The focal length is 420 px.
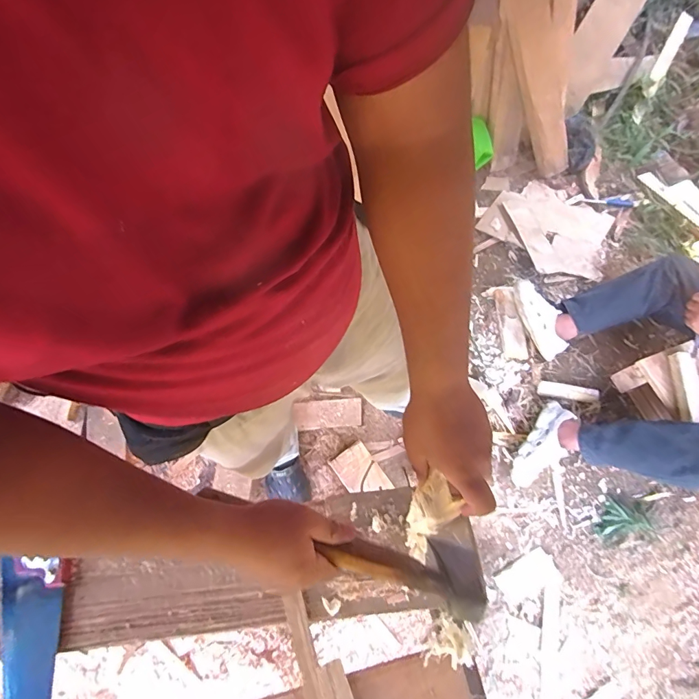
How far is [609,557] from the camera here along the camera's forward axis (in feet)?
4.126

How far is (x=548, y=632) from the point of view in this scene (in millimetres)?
1259

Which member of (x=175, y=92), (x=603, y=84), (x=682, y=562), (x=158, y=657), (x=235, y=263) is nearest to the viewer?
(x=175, y=92)

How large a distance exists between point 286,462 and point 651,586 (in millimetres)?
1131

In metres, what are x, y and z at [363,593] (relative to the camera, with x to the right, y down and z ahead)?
(0.019, 0.331, 0.566)

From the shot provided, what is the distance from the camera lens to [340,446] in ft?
4.265

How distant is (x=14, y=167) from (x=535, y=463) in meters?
1.345

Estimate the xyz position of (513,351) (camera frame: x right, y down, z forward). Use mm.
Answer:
(557, 6, 1413)

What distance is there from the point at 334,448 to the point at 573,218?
4.164 feet

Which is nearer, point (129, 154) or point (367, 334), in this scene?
point (129, 154)

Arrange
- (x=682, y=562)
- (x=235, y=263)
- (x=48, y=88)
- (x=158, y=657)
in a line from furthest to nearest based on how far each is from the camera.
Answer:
(x=682, y=562)
(x=158, y=657)
(x=235, y=263)
(x=48, y=88)

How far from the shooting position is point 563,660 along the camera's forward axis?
1.250 meters

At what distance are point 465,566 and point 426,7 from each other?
497mm

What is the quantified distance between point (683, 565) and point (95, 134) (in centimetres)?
165.8

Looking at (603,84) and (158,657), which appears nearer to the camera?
(158,657)

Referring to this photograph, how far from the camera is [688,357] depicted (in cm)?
116.6

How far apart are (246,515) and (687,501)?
141.8cm

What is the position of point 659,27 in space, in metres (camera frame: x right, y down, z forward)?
(1.323, -1.373, 1.780)

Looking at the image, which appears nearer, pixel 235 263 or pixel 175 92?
pixel 175 92

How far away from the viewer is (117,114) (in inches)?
7.05

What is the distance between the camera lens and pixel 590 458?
3.849ft

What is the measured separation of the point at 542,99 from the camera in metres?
1.560

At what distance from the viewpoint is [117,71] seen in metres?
0.169
